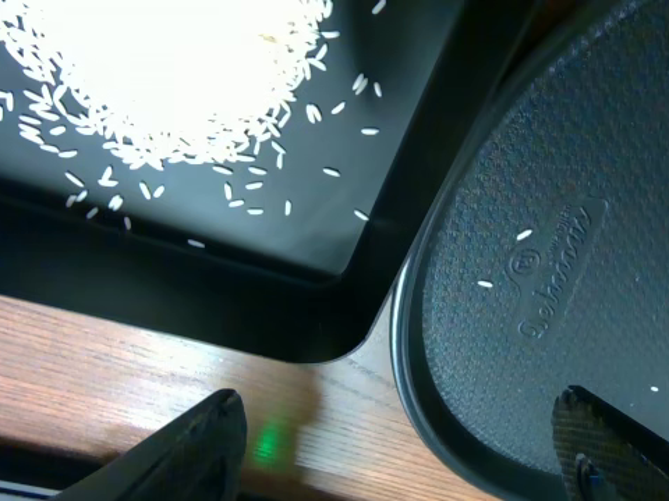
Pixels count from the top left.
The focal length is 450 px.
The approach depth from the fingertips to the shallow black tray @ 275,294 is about 4.0 in.
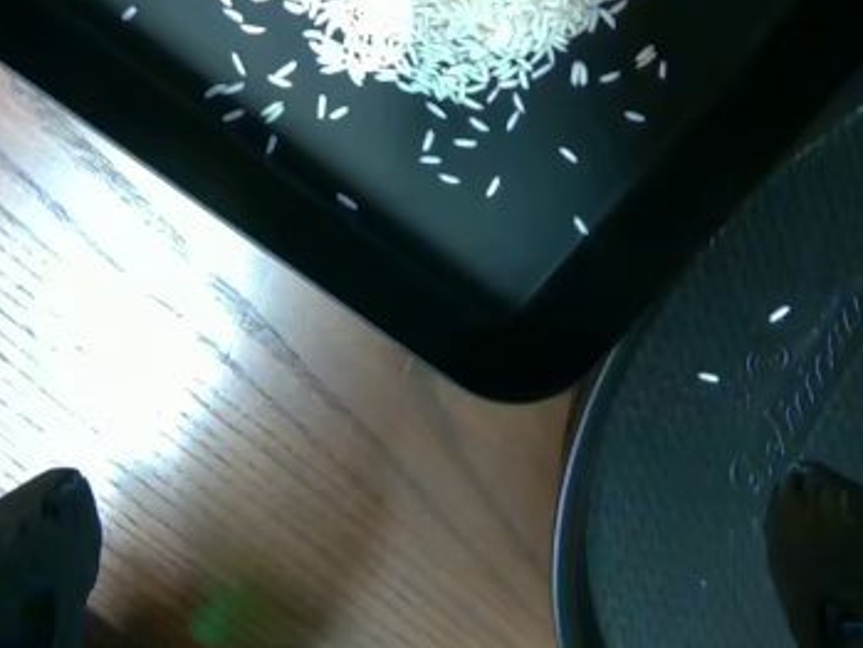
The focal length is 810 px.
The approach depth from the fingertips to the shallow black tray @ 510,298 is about 5.7 in.
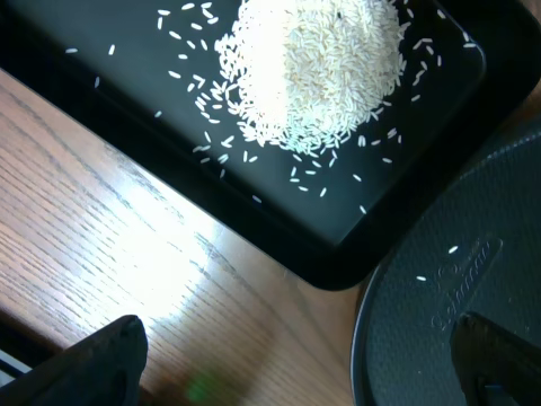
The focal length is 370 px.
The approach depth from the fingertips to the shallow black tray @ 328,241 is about 5.7 in.
